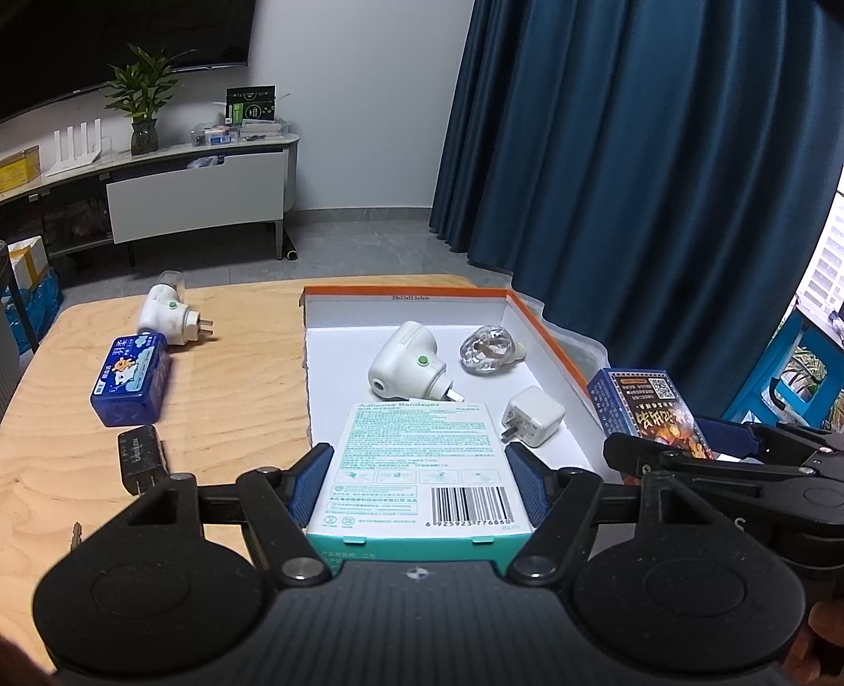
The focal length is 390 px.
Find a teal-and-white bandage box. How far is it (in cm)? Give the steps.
Pixel: (420, 459)
Endpoints: (322, 485), (516, 485)
Size in the image = 516 - 322 = 194 px
Physical size ≈ 6.0 cm
Depth = focal length · physical size / size in the image = 390 · 6.0 / 194 = 12.1 cm
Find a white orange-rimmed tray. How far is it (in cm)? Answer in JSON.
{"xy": [406, 293], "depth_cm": 39.3}
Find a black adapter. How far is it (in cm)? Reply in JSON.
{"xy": [140, 457], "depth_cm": 21.3}
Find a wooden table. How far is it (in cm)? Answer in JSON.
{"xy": [227, 391], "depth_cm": 30.6}
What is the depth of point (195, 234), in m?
1.425
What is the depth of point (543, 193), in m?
1.187
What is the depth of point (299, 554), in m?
0.063
